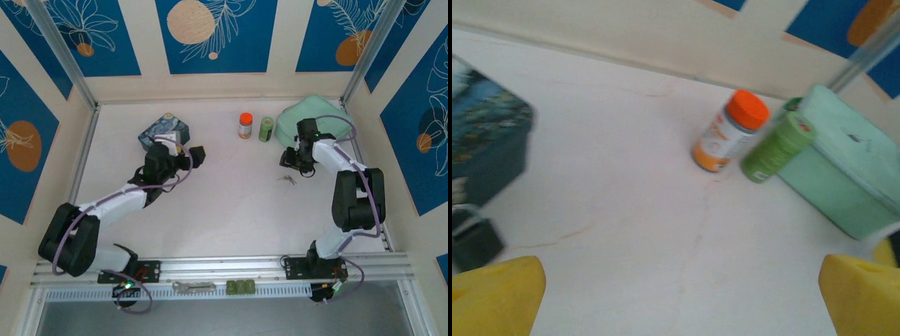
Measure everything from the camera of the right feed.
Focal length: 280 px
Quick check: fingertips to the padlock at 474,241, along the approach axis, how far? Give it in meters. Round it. Close to 0.08 m.
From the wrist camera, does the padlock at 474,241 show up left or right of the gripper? The padlock at 474,241? left.
